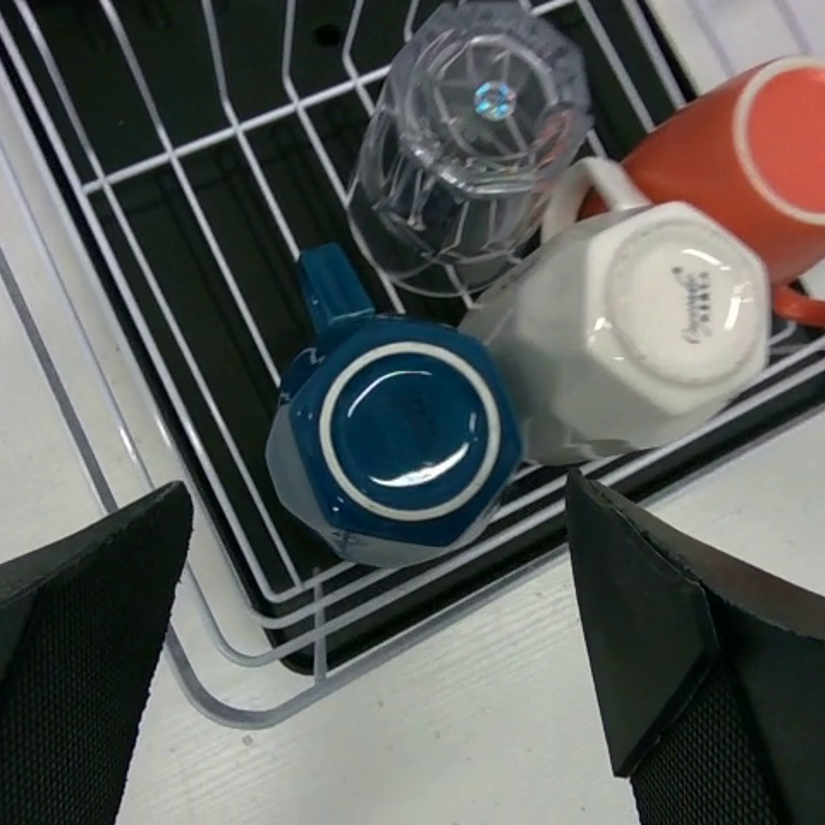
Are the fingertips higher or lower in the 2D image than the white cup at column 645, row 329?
lower

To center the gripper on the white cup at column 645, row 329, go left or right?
right

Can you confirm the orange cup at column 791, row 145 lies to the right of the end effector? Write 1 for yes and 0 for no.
1

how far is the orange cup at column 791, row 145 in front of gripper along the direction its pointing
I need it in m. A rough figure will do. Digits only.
0.12

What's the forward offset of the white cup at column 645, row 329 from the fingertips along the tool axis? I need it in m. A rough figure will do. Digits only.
0.06

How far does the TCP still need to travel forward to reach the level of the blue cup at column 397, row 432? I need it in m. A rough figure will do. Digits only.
0.03

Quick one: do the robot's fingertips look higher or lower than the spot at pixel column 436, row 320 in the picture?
lower

